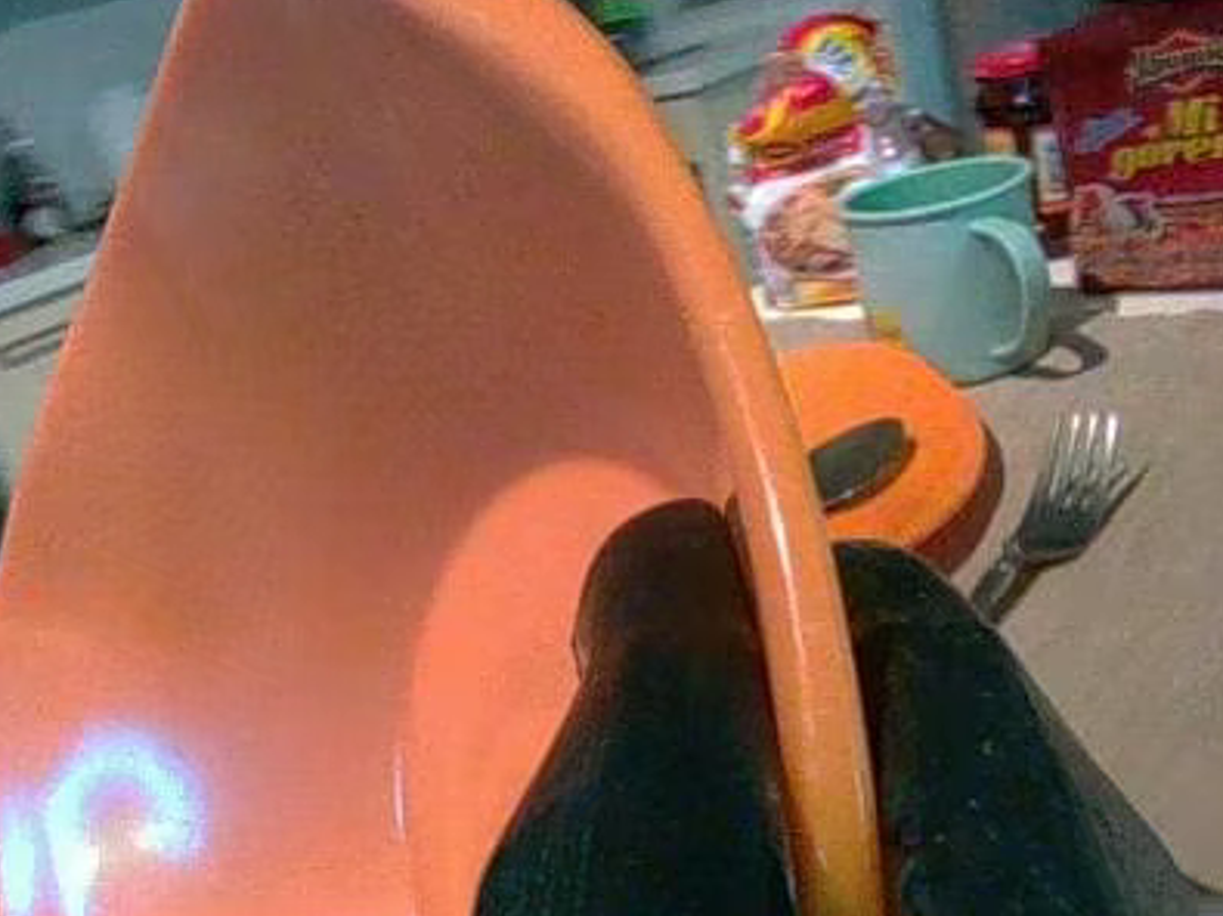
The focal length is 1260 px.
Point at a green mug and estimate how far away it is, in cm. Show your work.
Pixel: (948, 252)
Endpoints: (861, 291), (1043, 255)
Size in pixels = sqrt((1043 - 861)**2 + (291 - 255)**2) = 186 px
Actual size ~ 7.5 cm
Distance = focal length * actual size / size in pixels = 1260 * 7.5 / 186 = 50.8 cm
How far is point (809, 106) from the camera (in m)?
0.656
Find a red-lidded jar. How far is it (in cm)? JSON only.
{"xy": [1010, 103], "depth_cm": 63.8}
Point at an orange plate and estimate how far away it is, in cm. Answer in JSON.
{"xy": [289, 375], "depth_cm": 18.2}
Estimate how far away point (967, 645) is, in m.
0.073
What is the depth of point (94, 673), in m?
0.221
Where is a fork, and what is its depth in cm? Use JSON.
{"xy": [1088, 481], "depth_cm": 42.7}
